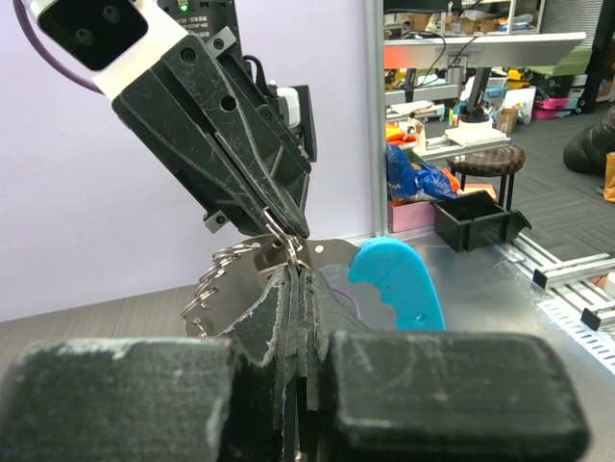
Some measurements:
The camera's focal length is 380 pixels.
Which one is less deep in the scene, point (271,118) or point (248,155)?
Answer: Point (248,155)
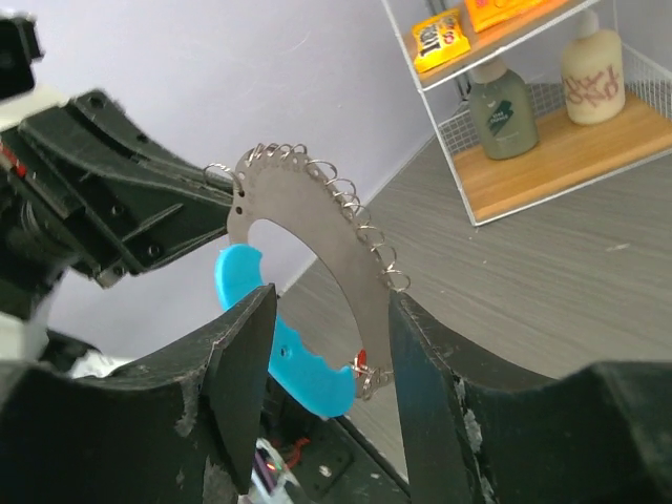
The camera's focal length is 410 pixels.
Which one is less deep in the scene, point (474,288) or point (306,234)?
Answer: Point (306,234)
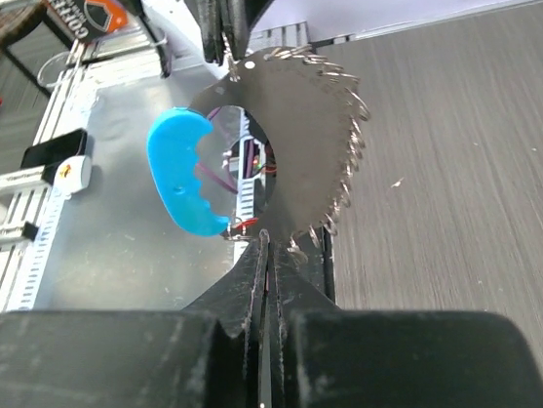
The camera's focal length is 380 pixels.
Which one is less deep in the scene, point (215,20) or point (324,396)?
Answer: Point (324,396)
